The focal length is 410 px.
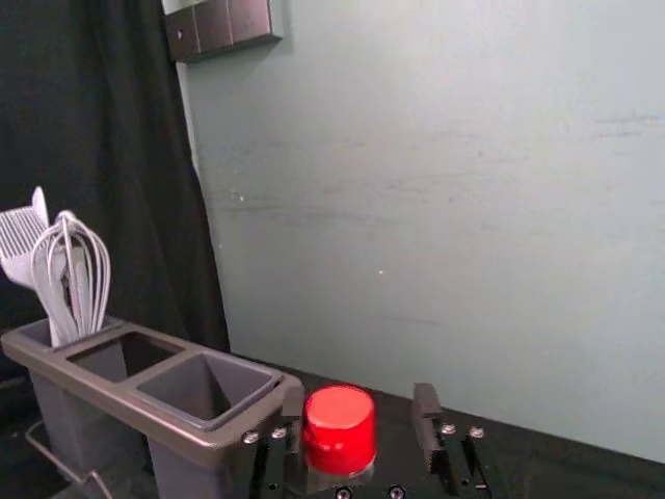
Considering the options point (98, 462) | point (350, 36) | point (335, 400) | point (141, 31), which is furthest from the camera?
point (141, 31)

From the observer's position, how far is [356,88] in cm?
69.3

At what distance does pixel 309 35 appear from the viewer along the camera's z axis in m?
0.71

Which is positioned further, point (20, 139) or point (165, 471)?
point (20, 139)

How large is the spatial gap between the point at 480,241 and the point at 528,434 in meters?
0.34

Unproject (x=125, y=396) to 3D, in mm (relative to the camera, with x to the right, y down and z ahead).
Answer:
(-102, 72, 200)

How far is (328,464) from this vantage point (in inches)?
6.67

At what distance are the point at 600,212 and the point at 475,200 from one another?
0.17 m

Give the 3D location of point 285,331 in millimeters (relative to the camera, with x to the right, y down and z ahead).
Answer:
(-105, 182, 925)

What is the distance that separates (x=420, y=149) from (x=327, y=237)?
0.25 m

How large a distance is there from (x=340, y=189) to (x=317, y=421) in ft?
2.04

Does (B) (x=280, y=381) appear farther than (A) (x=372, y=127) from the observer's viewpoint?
No

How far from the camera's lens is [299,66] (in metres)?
0.73

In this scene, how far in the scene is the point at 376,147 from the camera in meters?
0.70

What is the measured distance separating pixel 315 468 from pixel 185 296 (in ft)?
2.76

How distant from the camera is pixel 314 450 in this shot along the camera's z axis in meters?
0.17

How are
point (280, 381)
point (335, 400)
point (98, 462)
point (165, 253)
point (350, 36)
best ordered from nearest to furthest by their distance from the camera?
1. point (335, 400)
2. point (280, 381)
3. point (98, 462)
4. point (350, 36)
5. point (165, 253)

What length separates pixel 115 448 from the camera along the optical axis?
29.9cm

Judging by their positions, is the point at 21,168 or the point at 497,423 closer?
the point at 497,423

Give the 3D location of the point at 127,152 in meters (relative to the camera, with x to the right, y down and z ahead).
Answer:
(-0.422, -0.203, 0.839)

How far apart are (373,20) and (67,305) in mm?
598

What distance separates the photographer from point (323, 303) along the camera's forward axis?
2.791 ft

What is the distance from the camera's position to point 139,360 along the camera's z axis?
28.0 centimetres
